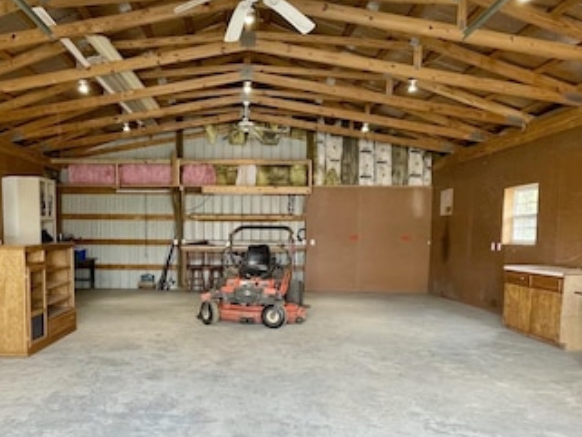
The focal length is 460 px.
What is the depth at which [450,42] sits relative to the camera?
249 inches

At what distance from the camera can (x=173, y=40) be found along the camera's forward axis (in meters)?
6.35

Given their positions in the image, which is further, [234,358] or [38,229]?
[38,229]

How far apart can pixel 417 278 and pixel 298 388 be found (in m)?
7.54

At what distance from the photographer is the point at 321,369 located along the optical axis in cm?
461

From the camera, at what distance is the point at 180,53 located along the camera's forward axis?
6446mm

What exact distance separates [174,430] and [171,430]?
0.03 meters

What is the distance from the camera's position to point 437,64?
7230 millimetres

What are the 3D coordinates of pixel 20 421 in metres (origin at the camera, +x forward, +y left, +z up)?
(2.98, 1.98, -1.49)

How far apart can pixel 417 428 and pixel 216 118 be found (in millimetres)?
8304

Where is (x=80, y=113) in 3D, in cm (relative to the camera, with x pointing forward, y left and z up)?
(848, 400, 192)

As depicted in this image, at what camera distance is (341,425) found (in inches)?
128

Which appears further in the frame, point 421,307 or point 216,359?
point 421,307

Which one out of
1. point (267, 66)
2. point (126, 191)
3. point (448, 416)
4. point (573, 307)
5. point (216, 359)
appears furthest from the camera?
point (126, 191)

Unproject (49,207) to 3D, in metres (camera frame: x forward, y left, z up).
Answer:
(8.92, 4.97, 0.19)

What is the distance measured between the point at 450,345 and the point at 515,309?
59.5 inches

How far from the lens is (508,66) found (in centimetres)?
656

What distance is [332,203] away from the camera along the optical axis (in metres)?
10.8

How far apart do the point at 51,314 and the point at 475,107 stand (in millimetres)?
7091

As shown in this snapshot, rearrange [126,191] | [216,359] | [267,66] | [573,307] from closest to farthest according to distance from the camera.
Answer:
[216,359] < [573,307] < [267,66] < [126,191]

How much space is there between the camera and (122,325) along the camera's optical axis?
253 inches

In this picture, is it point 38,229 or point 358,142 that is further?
point 358,142

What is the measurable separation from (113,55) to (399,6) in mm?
3613
